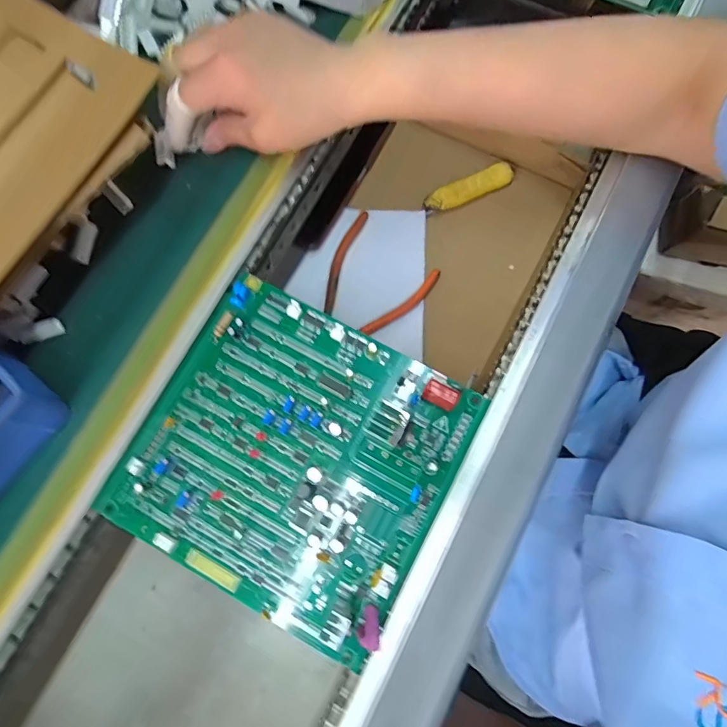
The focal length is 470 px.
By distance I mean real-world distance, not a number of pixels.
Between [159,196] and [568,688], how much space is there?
485 millimetres

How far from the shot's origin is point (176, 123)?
0.984 feet

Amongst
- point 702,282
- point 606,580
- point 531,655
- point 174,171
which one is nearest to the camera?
point 606,580

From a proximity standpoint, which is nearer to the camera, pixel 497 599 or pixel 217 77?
pixel 217 77

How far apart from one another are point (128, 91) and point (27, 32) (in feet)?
0.225

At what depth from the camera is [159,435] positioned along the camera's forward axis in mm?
299

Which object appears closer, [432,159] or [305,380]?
[305,380]

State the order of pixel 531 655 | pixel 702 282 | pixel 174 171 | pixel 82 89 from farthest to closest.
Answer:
1. pixel 702 282
2. pixel 531 655
3. pixel 174 171
4. pixel 82 89

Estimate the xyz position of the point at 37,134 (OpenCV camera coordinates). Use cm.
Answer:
(-20.3, -14.2, 29.1)

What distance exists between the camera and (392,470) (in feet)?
0.956

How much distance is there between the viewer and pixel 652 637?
0.227 m

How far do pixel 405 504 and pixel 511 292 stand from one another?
0.767 ft

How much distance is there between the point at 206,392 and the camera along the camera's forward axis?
304 mm

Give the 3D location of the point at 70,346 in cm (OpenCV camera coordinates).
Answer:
(-20.8, -1.2, 33.1)

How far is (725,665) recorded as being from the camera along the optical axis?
199 millimetres

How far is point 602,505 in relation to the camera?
0.919 feet

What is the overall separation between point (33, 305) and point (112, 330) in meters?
0.050

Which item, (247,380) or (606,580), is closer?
(606,580)

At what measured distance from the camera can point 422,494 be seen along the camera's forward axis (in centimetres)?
28.7

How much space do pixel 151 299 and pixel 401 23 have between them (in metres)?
0.294

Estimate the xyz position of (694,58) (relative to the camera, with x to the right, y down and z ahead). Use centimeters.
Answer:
(18.2, -16.8, 25.7)

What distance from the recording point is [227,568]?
28.1 cm

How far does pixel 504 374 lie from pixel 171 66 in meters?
0.282
